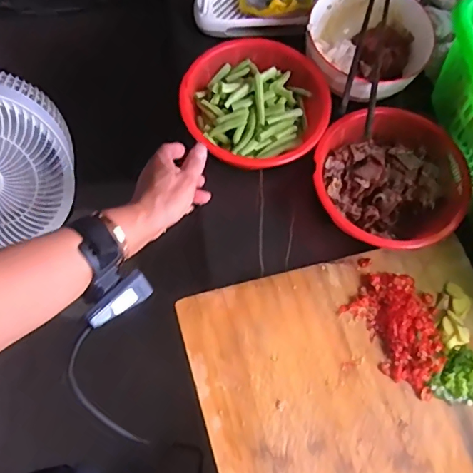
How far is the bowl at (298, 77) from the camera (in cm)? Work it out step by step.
Edge pixels: (178, 103), (331, 103)
Real size ≈ 18.9 cm
Size in the image = 331 - 178 = 153 px
Focal length ≈ 480 px
Distance = focal length * real size / size in the image = 480 * 18.9 / 153 = 59.3 cm
